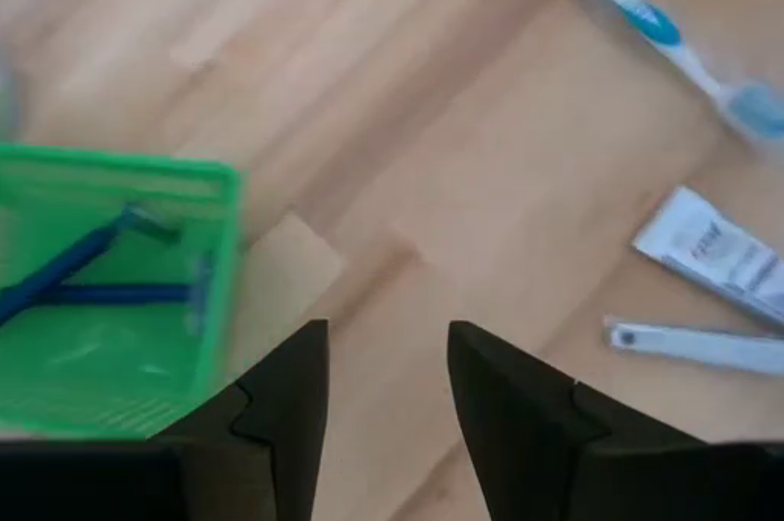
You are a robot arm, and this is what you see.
When the blue toothbrush at (763, 117) and the green tray at (85, 371) are compared by distance to the fingertips, the closer is the green tray.
